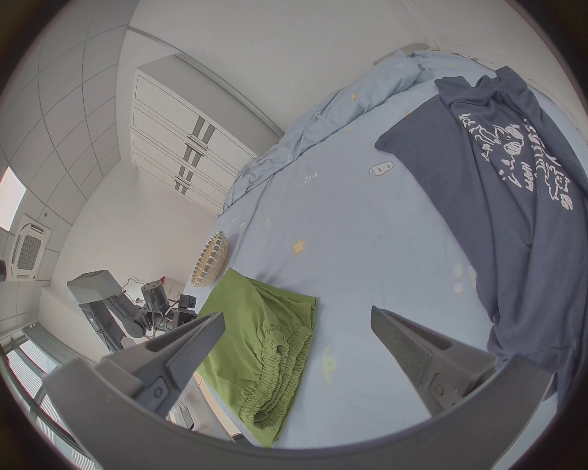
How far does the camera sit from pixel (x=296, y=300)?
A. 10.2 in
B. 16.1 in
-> A
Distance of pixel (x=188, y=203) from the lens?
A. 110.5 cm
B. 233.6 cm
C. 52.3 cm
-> B
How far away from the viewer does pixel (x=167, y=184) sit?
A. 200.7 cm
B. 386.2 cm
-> A
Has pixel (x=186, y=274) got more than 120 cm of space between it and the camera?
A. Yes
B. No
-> A
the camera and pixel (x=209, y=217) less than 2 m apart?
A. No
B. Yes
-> A
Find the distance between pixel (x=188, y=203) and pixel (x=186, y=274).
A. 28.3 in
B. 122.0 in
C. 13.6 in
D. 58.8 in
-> D
